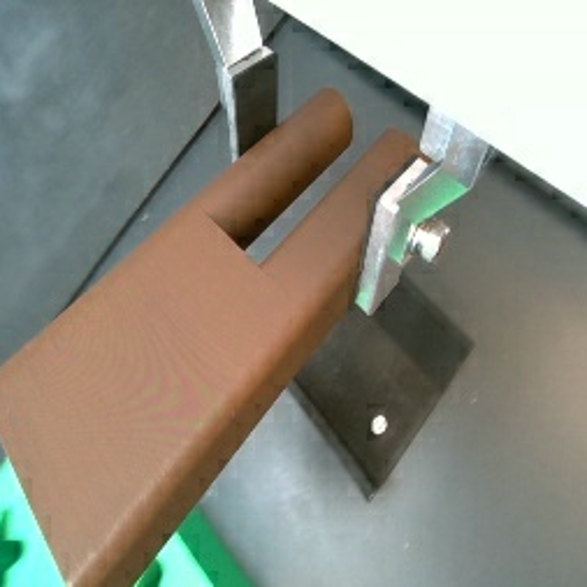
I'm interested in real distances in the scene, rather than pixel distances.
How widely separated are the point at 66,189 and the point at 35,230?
1.80 inches

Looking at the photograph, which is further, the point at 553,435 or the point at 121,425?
the point at 553,435

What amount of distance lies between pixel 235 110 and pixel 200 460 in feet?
0.338

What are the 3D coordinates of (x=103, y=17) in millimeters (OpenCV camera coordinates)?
(-191, -208, 357)

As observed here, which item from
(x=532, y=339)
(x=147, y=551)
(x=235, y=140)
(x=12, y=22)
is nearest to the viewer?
(x=147, y=551)

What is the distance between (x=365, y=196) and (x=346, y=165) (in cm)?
22.5

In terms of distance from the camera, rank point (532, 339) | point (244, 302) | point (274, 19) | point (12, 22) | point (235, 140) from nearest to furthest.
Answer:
point (244, 302) < point (235, 140) < point (532, 339) < point (12, 22) < point (274, 19)

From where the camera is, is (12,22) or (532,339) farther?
(12,22)

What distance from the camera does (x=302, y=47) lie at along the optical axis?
40.7cm

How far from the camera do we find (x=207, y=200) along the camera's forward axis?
13.8 centimetres

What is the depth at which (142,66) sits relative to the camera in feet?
1.236

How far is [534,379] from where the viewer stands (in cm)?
26.8

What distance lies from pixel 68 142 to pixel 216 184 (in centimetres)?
31.5

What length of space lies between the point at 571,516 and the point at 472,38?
27.7 centimetres

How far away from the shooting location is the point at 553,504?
0.247 m

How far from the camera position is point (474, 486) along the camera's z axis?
0.261 meters

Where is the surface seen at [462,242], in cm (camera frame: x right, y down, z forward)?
(14.2, -3.2, 30.6)

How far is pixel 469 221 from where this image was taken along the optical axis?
0.309m

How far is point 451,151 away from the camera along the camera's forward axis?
0.098m

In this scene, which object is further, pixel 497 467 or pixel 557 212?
pixel 557 212

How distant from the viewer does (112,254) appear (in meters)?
0.406

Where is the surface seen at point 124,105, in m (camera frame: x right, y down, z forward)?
(-0.179, -0.149, 0.378)

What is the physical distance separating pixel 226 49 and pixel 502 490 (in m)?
0.272
